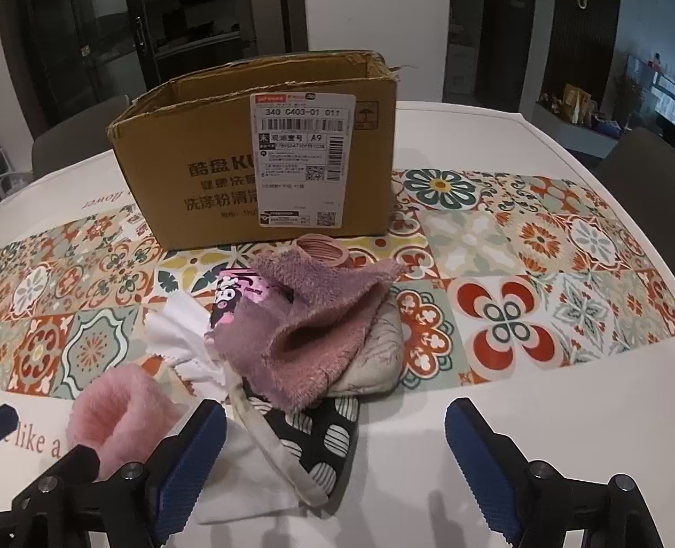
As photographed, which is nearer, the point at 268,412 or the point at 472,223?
the point at 268,412

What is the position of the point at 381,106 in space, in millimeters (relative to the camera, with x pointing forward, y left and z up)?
(210, -31, 119)

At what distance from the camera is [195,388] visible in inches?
8.11

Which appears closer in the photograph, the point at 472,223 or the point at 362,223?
the point at 362,223

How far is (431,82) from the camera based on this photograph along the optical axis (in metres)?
1.251

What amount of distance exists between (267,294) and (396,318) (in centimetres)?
9.1

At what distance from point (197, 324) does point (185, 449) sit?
0.572 ft

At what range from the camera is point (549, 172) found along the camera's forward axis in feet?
1.367

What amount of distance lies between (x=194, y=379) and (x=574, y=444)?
27.7 cm

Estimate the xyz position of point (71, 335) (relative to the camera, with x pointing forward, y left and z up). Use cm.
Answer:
(24.1, 26.1, -5.2)

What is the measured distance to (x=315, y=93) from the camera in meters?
0.201

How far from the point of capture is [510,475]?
6.4cm

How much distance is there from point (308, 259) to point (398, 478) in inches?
5.66

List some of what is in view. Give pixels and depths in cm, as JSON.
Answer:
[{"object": "white shipping label", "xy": [304, 153], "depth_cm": 23.7}, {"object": "mauve fleecy cloth", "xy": [308, 323], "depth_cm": 17.2}]

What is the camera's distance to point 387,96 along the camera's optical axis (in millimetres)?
205

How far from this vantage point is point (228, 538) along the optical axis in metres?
0.138

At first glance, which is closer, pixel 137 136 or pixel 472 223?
pixel 137 136

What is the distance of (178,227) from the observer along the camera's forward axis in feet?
0.928
